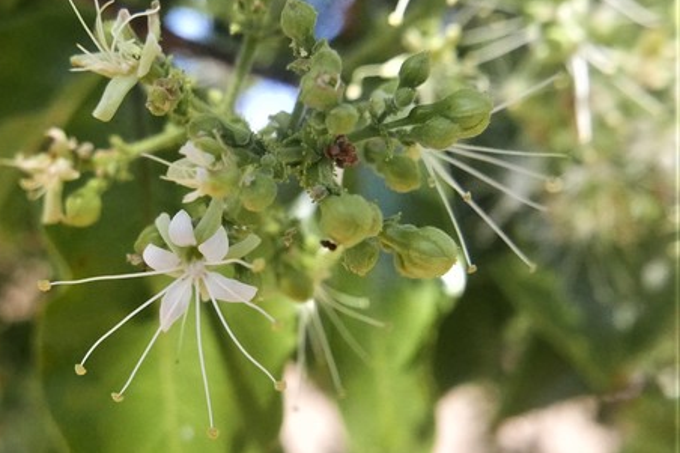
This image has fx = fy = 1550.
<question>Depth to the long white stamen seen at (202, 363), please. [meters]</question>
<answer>Approx. 0.16 meters</answer>
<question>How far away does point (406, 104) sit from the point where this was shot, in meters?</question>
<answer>Approx. 0.16 meters</answer>
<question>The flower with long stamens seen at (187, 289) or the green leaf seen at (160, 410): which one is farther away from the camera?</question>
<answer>The green leaf</answer>
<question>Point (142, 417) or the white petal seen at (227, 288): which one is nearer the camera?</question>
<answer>The white petal seen at (227, 288)</answer>
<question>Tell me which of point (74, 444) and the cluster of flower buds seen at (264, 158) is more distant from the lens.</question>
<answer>Point (74, 444)</answer>
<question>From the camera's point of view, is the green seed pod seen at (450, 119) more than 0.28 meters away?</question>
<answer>No</answer>
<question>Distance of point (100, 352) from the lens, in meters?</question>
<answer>Approx. 0.19 meters</answer>
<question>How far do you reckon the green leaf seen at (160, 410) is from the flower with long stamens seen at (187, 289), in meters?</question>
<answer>Approx. 0.05 meters</answer>
